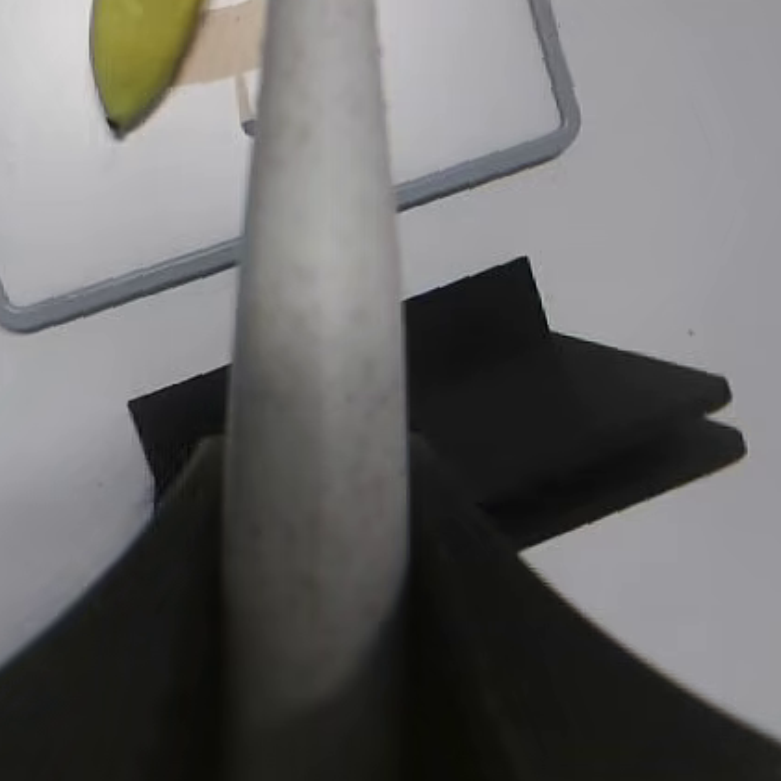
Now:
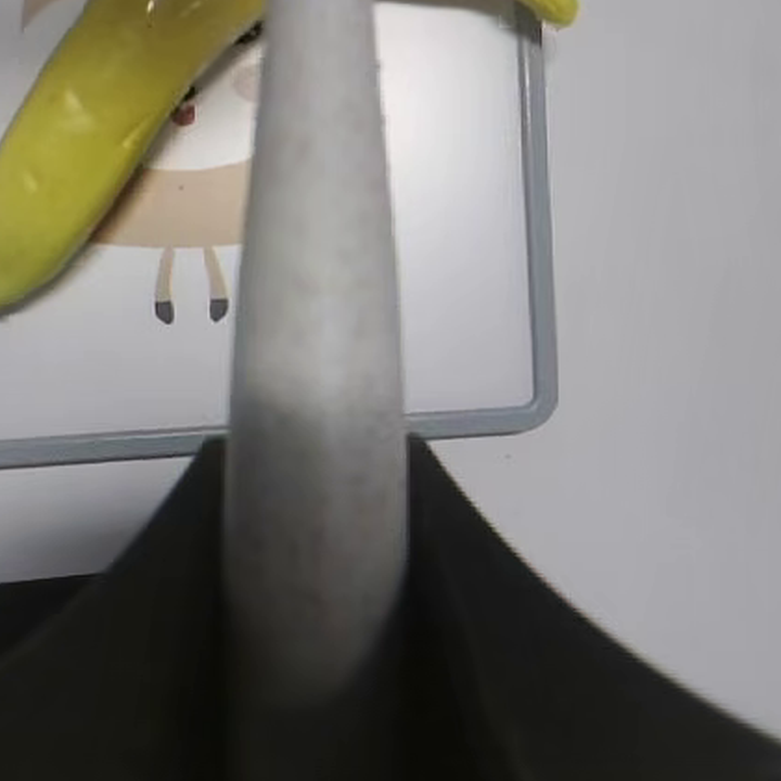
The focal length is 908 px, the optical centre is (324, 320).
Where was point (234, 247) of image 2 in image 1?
hidden
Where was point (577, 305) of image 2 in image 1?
[579, 39]
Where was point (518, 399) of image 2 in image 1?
[546, 130]
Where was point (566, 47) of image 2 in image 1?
out of view
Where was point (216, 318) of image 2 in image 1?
hidden
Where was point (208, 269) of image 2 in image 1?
hidden
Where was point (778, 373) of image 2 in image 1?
[750, 56]
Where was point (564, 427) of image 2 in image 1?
[590, 144]
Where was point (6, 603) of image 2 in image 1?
[188, 393]
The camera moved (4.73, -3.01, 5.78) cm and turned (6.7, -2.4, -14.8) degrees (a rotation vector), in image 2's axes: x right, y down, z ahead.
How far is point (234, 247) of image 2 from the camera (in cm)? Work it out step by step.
Same point in image 1: hidden, so can't triangulate
Depth ≈ 26.7 cm
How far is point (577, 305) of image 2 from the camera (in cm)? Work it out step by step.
Same point in image 1: (579, 39)
Lens distortion: small
Without the rotation = (579, 39) rotated by (-6.7, 2.4, 14.8) degrees = (663, 225)
Parallax in x = 663 − 577 = 86 px
Pixels from centre = 663 − 324 = 339 px
Depth = (focal length × move right − pixels from centre × move ahead) ÷ parallax = (908 × 4.73 − 339 × 5.78) ÷ 86 = (4294.84 − 1959.42) ÷ 86 = 2335.42 ÷ 86 = 27.2 cm
